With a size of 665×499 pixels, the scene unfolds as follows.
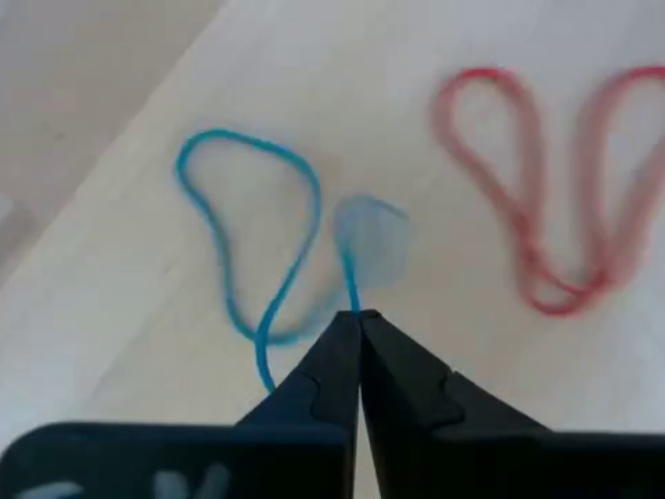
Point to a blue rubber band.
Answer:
(250, 237)

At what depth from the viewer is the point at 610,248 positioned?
14.8 centimetres

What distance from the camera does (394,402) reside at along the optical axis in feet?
0.239

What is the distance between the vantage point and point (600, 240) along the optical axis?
0.147 meters

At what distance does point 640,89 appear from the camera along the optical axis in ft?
0.455

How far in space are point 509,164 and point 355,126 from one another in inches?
1.91

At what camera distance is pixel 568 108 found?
139 millimetres

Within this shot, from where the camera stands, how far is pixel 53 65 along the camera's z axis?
0.130 m

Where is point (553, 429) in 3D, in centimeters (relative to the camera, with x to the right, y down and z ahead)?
(7.7, 6.3, 16.0)

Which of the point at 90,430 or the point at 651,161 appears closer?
the point at 90,430

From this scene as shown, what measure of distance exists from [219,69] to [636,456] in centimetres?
13.2

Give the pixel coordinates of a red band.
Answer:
(590, 182)

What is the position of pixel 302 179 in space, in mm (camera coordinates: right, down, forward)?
(-10, -22, 140)

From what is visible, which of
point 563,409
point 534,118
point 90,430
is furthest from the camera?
point 563,409

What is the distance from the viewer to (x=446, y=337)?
15.2cm

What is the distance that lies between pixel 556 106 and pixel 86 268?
15.6 cm

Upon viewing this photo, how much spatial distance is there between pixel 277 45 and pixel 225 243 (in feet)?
0.203

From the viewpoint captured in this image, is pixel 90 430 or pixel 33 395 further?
pixel 33 395

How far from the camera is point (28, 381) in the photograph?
0.149m
